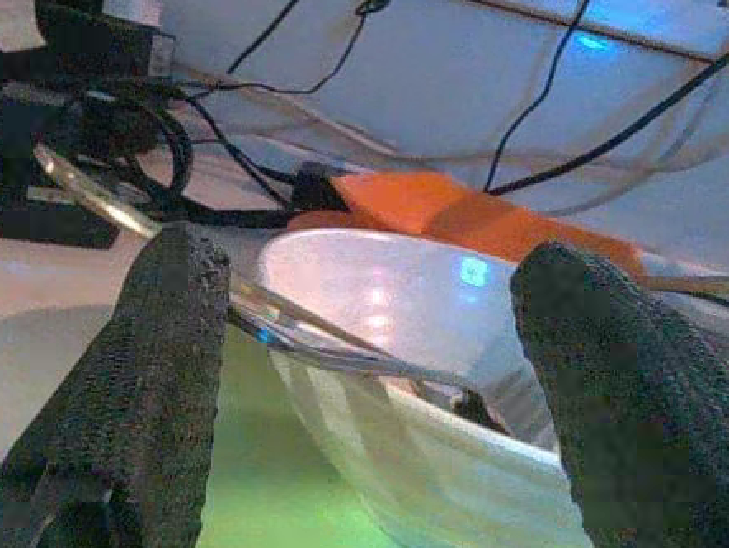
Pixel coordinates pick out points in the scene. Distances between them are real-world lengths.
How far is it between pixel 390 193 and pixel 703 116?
0.901ft

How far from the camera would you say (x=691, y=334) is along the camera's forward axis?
7.7 cm

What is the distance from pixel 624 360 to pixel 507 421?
165mm

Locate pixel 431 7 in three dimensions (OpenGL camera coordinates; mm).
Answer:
(55, 219, -542)

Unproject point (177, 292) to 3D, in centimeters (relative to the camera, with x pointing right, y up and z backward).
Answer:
(-2.3, -0.2, -8.1)

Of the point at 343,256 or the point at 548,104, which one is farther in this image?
the point at 548,104

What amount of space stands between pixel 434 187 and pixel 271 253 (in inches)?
10.29

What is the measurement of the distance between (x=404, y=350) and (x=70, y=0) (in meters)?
0.432

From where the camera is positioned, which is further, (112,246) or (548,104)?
(548,104)

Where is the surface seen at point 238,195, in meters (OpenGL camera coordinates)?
(-0.101, 0.062, -0.530)

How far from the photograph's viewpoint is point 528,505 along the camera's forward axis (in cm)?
14.8

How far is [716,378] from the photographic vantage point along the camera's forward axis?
2.78 inches

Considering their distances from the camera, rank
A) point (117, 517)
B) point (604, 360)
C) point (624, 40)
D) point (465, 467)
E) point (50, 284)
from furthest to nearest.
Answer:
1. point (624, 40)
2. point (50, 284)
3. point (465, 467)
4. point (604, 360)
5. point (117, 517)

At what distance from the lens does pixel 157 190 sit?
444mm

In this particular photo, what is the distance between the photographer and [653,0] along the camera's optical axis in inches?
20.08

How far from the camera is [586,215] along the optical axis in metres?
0.578

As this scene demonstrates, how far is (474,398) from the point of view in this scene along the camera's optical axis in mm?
235

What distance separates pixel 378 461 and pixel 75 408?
0.361 feet

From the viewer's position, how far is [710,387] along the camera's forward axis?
7.0cm

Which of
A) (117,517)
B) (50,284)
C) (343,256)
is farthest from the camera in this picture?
(50,284)

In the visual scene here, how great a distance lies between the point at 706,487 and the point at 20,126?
0.346 meters

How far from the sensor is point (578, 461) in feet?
0.284

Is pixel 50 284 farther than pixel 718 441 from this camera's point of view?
Yes
